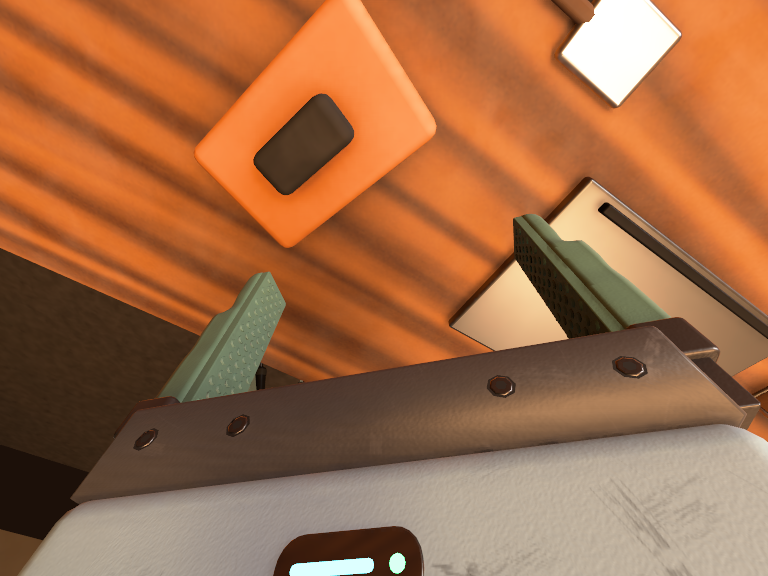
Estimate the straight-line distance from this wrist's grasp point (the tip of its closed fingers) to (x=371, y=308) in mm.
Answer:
161

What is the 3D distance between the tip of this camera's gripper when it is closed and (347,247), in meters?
0.131

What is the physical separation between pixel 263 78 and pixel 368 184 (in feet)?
0.275

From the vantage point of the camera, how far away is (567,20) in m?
0.189

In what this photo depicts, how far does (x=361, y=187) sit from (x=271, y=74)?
0.262ft

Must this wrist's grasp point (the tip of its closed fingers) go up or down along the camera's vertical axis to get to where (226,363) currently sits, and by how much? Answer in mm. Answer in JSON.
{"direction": "down", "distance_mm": 36}

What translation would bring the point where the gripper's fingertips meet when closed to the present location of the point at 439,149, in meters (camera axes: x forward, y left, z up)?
(0.079, -0.036, 0.086)

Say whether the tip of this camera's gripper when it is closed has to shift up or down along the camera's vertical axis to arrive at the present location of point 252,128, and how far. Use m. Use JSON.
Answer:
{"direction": "up", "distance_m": 0.087}

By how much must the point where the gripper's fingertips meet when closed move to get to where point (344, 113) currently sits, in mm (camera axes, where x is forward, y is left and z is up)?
(43, 26, 92)

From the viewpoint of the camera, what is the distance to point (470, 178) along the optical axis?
0.788 feet

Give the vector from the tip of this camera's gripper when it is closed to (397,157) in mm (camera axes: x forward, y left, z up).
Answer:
(56, -6, 71)

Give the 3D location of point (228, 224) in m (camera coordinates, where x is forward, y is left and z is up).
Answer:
(0.272, 0.128, 0.052)

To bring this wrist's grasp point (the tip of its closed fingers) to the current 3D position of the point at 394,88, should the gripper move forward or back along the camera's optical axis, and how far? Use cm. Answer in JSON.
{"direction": "forward", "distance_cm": 3.5}

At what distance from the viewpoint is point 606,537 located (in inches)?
1.46

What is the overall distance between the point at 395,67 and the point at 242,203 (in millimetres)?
132

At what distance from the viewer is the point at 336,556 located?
0.041m

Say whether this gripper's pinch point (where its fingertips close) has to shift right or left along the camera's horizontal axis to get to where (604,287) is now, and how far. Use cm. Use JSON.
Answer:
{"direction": "right", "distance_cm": 5.7}

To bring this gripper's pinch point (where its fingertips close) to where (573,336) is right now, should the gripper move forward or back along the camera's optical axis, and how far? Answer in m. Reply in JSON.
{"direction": "back", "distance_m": 0.054}

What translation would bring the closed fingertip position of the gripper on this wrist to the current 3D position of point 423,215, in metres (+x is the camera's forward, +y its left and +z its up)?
(0.105, -0.028, 0.046)

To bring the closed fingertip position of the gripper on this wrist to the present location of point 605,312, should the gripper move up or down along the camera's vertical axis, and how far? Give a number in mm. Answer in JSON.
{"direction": "down", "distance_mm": 17}
